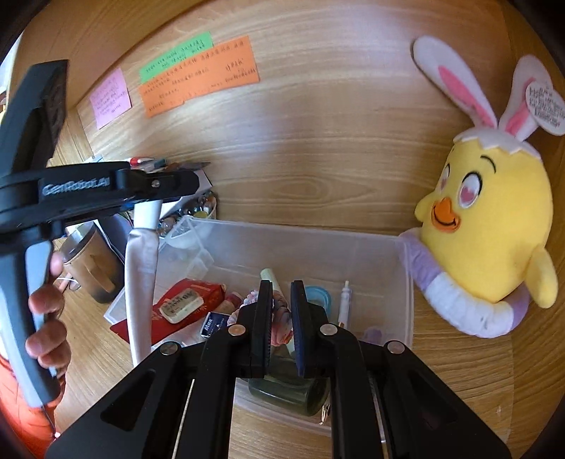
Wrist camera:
### For this image, determine the depth of the spot at <278, 210>. [centimeters]
32.4

### In this image, is the spot at <384, 320> over 9 centimetres away from the camera? Write 1 for yes and 0 for no.
1

### What's the distance to the spot at <328, 209> from the camera position, in centimeters?
29.6

### Please determine how far apart the spot at <384, 320> and the spot at <328, 209> are. [centimeters]
16.7

### From where this photo was taken, how far away is the spot at <421, 208>, in centimeters?
22.7

### the camera and the spot at <176, 108> less than 10 centimetres apart? Write 1 for yes and 0 for no.
0

